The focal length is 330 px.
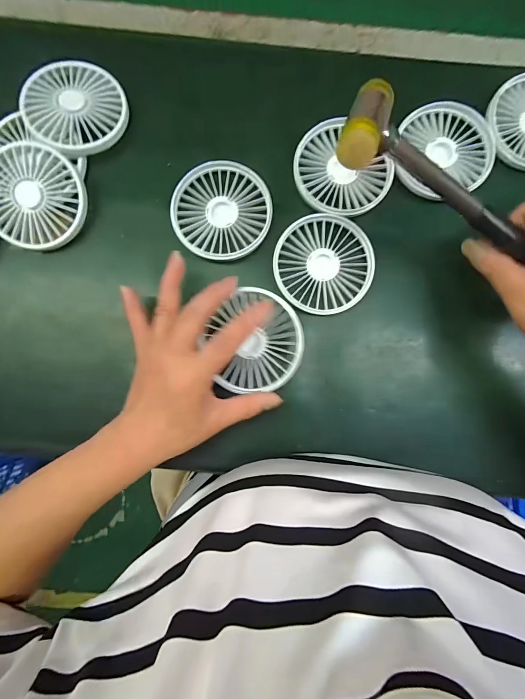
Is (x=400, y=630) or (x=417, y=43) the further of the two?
(x=417, y=43)

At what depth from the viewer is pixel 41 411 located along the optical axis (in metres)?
0.316

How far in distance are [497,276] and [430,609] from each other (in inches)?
8.53

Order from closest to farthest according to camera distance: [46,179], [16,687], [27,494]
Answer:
[16,687] < [27,494] < [46,179]

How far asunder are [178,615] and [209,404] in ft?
0.413

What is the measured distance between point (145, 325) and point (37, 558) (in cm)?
19.1

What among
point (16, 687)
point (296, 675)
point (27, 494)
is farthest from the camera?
point (27, 494)

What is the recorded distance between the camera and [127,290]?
28.1 centimetres

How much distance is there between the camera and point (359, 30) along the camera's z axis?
323mm

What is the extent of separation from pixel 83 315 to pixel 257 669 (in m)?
0.289

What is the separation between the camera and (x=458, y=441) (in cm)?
30.4

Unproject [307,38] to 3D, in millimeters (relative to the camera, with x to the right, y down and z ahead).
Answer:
(44, -300, 321)

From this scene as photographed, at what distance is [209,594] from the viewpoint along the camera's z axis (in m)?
0.176

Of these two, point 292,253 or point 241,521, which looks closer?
point 241,521

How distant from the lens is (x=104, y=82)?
30.4 centimetres

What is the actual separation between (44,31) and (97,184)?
0.525 ft

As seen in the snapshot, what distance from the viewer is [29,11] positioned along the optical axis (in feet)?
1.064

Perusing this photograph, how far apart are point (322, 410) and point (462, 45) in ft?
1.219

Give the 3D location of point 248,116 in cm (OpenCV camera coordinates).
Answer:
(-1.4, -22.7, 32.5)

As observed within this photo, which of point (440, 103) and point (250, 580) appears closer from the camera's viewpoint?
point (250, 580)

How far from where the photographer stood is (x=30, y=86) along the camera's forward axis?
29.6cm

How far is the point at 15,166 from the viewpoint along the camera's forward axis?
0.958 feet

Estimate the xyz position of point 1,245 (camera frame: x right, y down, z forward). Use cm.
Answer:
(-24.2, -9.6, 31.0)
